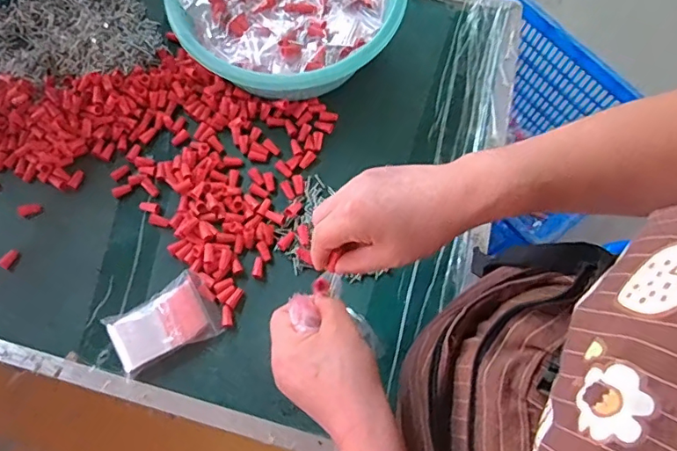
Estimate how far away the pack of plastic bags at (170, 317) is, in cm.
55.1
